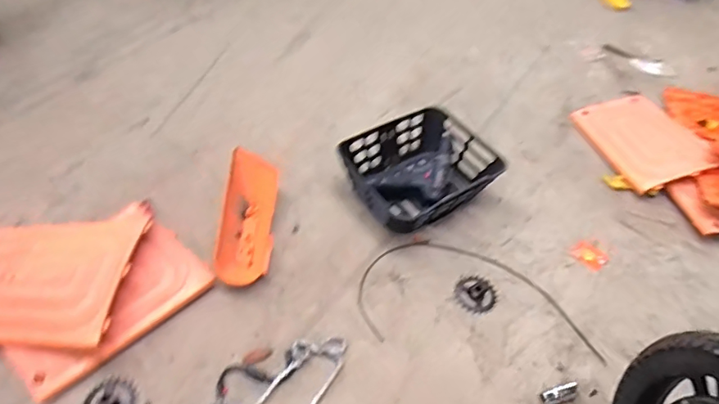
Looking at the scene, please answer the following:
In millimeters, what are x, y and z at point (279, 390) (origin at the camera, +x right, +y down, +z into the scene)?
(-136, 322, 819)

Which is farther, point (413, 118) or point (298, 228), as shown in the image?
point (413, 118)

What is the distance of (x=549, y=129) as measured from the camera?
4.433ft

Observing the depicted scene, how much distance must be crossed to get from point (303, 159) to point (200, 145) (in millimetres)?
268

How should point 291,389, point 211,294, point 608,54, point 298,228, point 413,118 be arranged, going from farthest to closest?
1. point 608,54
2. point 413,118
3. point 298,228
4. point 211,294
5. point 291,389

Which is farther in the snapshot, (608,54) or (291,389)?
(608,54)

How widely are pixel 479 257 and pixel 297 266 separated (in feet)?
1.288

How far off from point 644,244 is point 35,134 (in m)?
1.504

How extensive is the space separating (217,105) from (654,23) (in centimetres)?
162.4

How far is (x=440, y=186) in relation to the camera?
110.0 cm

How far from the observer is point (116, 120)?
1289mm

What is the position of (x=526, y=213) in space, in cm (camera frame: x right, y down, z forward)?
(39.1, 2.8, 112.6)

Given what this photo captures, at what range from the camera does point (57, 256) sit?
2.959 ft

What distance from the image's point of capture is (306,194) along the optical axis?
1.119 meters

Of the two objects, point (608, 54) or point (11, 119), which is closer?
point (11, 119)

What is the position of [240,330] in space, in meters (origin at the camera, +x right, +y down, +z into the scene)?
(-0.218, 0.236, 0.878)

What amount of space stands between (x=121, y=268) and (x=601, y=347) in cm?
91.5

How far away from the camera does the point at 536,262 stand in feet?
3.426

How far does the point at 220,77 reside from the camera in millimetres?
1341

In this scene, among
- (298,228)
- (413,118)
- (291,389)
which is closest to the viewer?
(291,389)

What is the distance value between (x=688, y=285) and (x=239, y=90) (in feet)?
3.907

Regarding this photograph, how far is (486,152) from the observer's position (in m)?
1.273

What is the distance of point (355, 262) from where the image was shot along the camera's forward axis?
1005mm
